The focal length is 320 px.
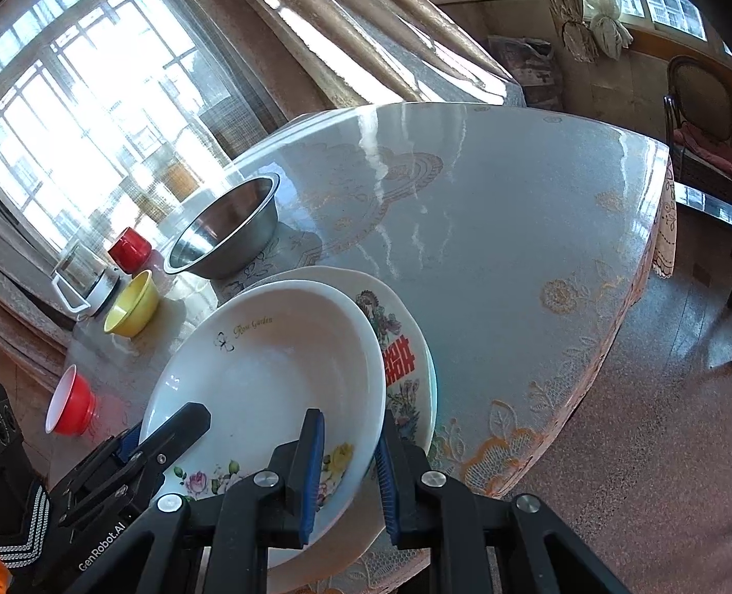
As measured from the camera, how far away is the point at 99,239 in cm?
83.7

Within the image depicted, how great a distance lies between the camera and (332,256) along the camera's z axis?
28.4 cm

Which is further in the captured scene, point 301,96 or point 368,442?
point 301,96

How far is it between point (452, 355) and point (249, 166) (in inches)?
26.95

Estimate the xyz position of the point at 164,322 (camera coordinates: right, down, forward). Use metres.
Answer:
(-0.262, 0.027, 0.352)

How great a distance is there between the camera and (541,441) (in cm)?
12.7

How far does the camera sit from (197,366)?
173mm

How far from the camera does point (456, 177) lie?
29.8cm

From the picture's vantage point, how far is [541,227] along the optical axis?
0.214m

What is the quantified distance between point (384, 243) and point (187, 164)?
106.2 cm

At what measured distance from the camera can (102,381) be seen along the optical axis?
34.5cm

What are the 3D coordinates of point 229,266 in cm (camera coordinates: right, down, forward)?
(-14.9, -3.6, 32.5)

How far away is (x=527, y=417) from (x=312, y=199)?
34.5cm

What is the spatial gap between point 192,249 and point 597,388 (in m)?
1.103

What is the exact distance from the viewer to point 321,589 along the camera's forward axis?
0.360ft

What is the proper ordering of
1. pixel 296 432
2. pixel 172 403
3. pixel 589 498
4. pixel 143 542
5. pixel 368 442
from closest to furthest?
pixel 143 542 < pixel 368 442 < pixel 296 432 < pixel 172 403 < pixel 589 498

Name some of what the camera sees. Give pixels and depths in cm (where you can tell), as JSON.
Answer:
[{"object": "red-and-white small bowl", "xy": [70, 401]}, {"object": "decorated plate", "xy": [399, 355], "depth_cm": 14.6}]

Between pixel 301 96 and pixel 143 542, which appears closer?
pixel 143 542
